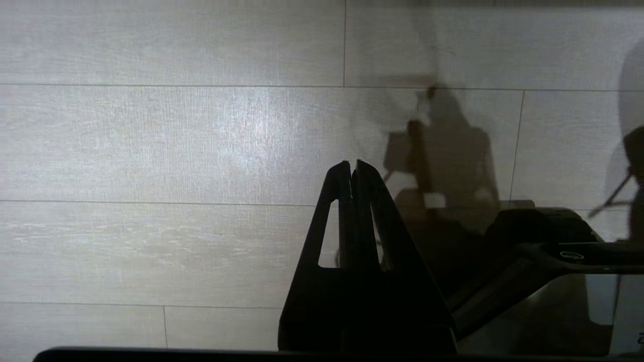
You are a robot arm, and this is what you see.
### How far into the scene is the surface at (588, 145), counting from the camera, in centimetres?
53.0

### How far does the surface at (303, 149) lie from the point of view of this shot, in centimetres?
54.3

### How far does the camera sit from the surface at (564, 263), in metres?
0.330

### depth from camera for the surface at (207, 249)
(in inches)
22.9

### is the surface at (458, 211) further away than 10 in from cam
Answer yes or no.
Yes

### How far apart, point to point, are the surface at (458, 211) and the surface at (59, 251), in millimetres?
714

